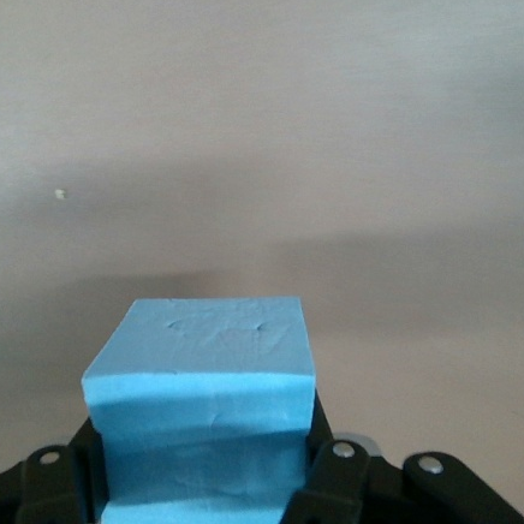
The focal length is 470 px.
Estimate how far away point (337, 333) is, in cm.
27.4
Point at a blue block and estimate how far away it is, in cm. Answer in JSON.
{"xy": [197, 386], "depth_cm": 12.2}
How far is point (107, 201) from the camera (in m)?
0.26
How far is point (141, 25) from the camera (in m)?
0.24
